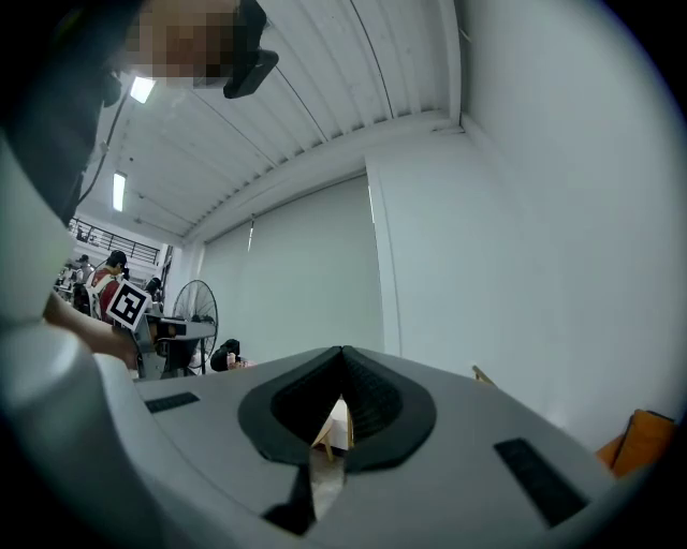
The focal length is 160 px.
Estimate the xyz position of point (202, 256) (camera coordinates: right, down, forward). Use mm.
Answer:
(-2885, -268, 2652)

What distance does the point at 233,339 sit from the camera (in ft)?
5.748

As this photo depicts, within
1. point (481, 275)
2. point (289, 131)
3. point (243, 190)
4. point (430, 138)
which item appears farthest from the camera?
point (243, 190)

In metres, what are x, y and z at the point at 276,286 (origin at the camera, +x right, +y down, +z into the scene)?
(-0.724, 0.176, 1.622)

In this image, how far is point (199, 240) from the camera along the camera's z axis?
8.712ft

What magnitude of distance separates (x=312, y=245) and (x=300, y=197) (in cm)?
70.7

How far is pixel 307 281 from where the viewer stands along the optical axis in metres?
1.484

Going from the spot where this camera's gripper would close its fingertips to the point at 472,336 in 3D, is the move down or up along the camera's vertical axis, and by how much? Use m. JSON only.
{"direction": "down", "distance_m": 0.321}

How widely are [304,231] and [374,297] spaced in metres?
0.995

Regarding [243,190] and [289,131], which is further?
[243,190]

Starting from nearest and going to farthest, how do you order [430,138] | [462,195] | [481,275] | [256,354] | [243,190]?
1. [481,275]
2. [462,195]
3. [430,138]
4. [256,354]
5. [243,190]

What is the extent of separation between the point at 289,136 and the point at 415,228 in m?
1.583

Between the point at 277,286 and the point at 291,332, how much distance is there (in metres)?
0.501

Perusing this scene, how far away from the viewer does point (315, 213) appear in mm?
1648

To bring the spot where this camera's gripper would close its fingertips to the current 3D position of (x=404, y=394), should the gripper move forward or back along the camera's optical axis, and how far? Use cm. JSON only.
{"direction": "back", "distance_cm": 5.2}

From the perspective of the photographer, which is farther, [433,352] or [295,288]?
[295,288]

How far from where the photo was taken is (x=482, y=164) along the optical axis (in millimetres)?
904

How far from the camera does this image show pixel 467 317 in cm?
77.9

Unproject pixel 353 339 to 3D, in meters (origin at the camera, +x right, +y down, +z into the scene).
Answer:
(0.063, 0.538, 1.200)

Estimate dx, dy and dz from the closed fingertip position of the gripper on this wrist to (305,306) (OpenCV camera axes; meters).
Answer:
(-0.357, 0.275, 1.326)

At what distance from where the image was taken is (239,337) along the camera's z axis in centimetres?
170.8

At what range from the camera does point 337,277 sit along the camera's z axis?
1.377 meters

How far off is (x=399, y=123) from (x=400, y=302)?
1.594 meters

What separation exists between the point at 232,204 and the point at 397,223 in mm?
2292

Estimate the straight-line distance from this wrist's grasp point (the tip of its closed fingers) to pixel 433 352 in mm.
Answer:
968

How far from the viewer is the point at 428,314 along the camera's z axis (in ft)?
2.863

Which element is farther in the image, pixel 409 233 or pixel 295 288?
pixel 295 288
